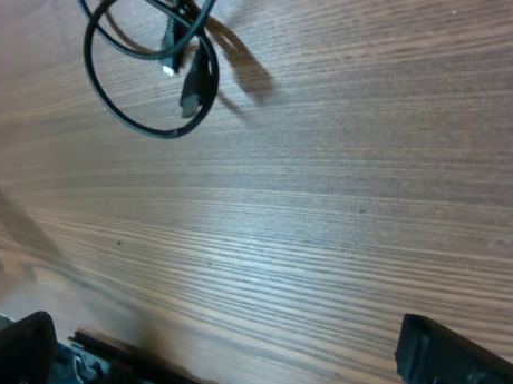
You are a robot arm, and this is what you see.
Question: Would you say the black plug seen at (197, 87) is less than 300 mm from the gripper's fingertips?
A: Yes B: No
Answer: A

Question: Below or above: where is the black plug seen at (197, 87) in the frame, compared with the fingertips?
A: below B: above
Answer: B

